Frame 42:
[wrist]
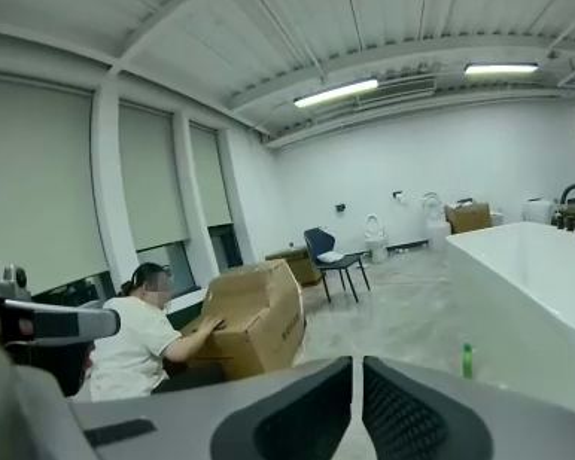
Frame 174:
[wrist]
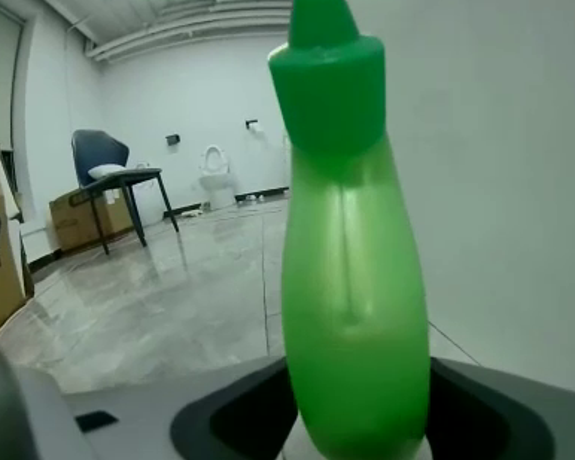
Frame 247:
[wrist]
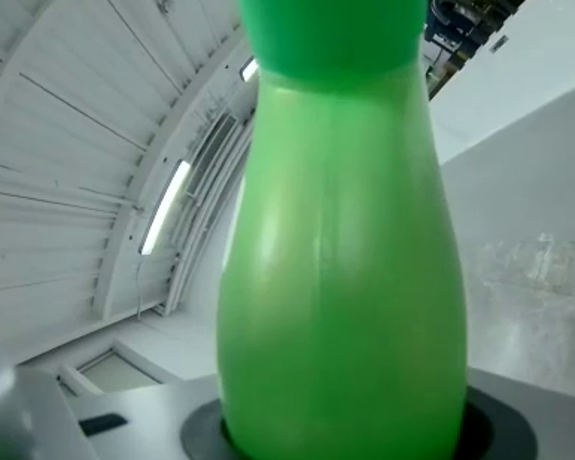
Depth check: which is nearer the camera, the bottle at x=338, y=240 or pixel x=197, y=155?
The bottle at x=338, y=240.
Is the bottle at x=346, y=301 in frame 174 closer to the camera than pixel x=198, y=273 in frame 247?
Yes.
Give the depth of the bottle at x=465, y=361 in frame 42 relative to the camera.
2.3 ft.
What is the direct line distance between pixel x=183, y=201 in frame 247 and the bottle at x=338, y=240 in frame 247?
13.2 ft.
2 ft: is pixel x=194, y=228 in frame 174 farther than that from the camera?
Yes.
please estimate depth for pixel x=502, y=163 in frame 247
1.3 ft.
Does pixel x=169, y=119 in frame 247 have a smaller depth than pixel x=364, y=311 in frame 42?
No.
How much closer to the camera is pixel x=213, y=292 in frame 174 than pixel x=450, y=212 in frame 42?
8.5 ft.
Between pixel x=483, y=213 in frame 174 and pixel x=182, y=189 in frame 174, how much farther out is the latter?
10.8 ft.
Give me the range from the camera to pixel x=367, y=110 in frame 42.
11.8 ft.
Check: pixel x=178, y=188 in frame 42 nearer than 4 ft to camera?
No.
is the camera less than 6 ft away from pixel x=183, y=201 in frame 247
No.
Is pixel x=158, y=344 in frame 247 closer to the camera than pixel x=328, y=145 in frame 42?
Yes.
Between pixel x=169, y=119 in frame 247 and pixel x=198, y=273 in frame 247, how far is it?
8.4 ft.
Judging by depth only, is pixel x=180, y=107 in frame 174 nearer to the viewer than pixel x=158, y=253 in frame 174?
No.
